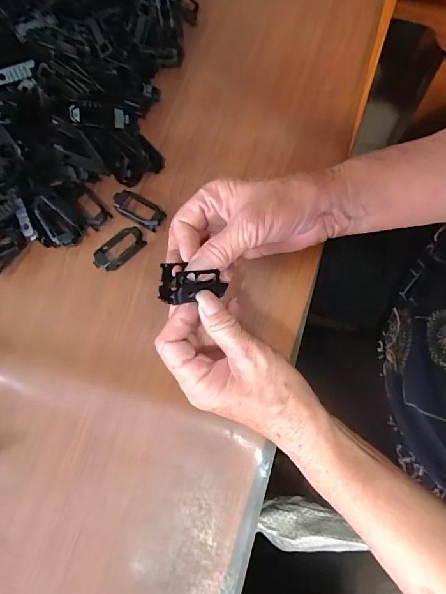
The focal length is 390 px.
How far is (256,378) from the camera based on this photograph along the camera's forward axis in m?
0.244

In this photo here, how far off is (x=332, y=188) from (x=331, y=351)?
30.6cm

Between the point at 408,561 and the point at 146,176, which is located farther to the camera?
the point at 146,176

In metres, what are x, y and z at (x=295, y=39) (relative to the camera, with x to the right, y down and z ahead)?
(0.081, -0.283, 0.445)

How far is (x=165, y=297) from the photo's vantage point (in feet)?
0.865

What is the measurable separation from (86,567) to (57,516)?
4.8cm

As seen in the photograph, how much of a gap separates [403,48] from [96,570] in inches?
52.84

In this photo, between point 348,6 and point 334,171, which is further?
point 348,6

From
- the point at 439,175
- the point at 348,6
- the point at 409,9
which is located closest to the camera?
the point at 439,175

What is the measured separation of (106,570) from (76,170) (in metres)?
0.351

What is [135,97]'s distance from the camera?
0.402m

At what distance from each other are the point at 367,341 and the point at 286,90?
1.064ft

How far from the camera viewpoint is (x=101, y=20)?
390 millimetres

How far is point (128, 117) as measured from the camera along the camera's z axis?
0.395 m

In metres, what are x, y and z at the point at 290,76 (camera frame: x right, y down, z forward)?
(0.074, -0.238, 0.435)

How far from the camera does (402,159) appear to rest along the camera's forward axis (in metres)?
0.278

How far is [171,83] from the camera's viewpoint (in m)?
0.419

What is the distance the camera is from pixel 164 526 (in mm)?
316

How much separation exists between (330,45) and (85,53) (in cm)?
26.1

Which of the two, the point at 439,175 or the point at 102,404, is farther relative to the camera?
the point at 102,404

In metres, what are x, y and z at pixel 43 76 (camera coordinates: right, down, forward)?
(-0.163, -0.201, 0.378)

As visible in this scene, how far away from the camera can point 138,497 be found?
0.322m

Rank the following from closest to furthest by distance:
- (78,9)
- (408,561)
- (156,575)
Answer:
1. (408,561)
2. (156,575)
3. (78,9)
